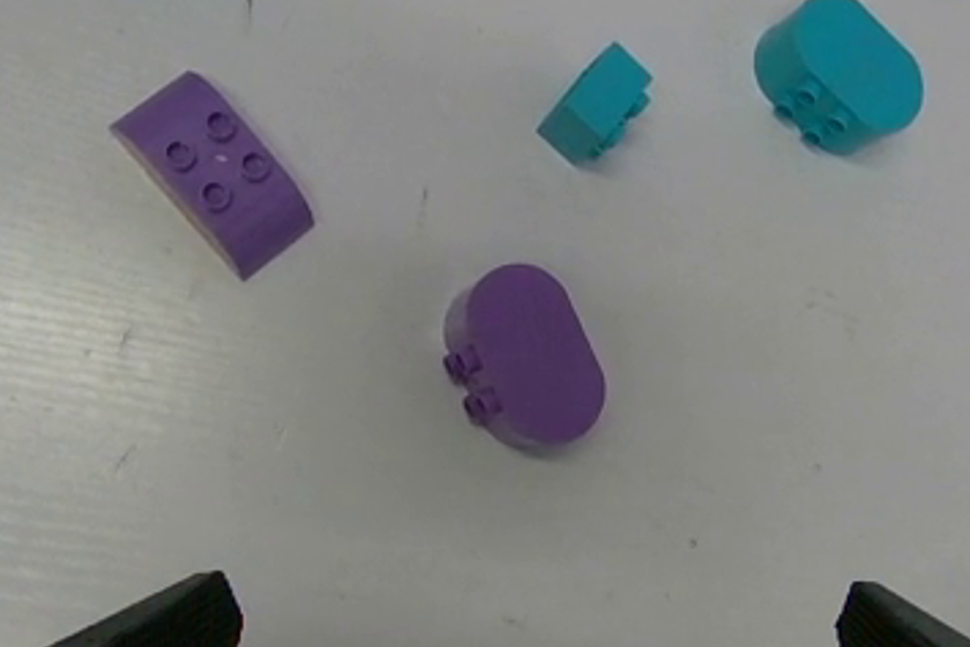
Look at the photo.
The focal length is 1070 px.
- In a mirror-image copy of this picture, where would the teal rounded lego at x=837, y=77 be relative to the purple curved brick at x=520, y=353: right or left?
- Left
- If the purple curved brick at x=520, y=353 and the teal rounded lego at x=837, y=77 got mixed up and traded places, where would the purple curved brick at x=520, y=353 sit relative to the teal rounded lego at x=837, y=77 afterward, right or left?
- Right
